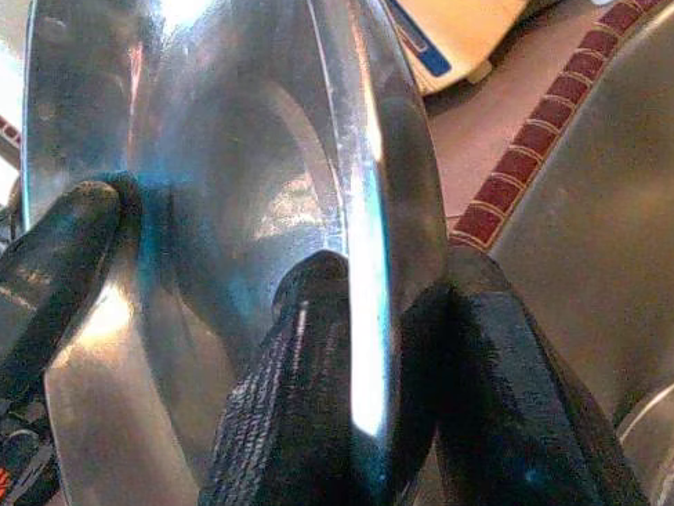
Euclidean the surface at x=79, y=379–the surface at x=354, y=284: 162mm.
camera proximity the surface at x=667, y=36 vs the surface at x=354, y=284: The surface at x=354, y=284.
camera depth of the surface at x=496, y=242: 254mm.
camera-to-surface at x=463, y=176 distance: 293mm.
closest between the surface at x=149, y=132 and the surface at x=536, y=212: The surface at x=149, y=132.
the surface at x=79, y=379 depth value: 191mm.
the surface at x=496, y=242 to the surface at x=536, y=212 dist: 29mm.
